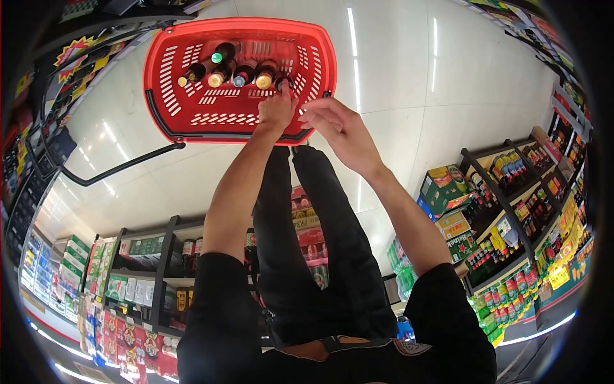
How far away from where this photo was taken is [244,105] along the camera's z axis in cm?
57.6

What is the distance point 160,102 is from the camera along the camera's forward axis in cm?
39.1

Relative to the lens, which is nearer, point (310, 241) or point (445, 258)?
point (445, 258)

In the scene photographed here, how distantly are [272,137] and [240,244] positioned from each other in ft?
0.730

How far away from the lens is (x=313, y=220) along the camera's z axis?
0.948m

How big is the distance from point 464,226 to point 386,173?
1.257 meters

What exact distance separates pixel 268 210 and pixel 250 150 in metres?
0.210

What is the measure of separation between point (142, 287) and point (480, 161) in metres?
2.304

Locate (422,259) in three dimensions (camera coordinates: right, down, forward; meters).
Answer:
(0.211, 0.125, 0.272)

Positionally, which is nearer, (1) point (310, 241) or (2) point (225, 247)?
(2) point (225, 247)

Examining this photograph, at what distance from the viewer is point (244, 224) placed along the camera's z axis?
295mm

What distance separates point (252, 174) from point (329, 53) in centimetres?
30.8

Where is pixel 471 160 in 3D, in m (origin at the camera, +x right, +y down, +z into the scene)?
(1.185, -0.178, 0.964)

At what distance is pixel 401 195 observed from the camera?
26.8cm

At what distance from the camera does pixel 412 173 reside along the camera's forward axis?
114.0 centimetres

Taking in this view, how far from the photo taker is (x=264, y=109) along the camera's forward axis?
0.438 m

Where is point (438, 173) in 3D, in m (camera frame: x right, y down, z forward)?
(0.944, -0.088, 1.094)

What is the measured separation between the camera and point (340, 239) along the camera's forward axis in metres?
0.530

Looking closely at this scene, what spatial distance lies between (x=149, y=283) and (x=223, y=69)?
3.922 ft

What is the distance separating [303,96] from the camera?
551 millimetres
